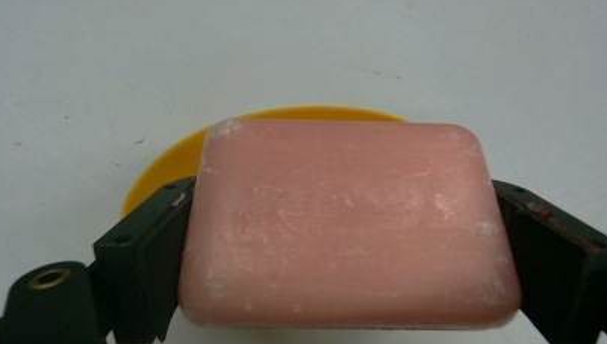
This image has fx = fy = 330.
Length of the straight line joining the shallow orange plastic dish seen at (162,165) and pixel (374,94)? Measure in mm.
136 mm

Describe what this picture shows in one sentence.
A dark gripper holds a pink, rounded rectangular block that looks like a bar of soap, with a yellow-orange rounded object partly hidden behind it on a pale surface.

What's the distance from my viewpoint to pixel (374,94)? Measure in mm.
205 mm

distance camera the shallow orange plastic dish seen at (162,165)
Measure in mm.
118 mm

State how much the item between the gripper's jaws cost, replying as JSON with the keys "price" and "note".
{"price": null, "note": "The photo can't show what the item cost."}

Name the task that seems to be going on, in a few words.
Picking up or placing a soap-like bar

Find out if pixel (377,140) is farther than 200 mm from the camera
no

